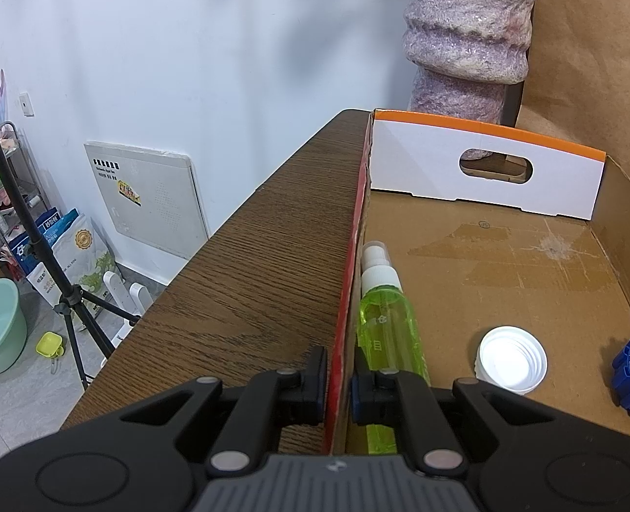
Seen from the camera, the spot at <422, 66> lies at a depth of 31 cm.
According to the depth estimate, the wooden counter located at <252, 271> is 25 cm from the camera.
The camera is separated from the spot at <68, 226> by 105 cm.
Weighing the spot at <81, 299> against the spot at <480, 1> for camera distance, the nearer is the spot at <480, 1>.
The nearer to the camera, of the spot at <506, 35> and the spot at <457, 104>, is the spot at <506, 35>.
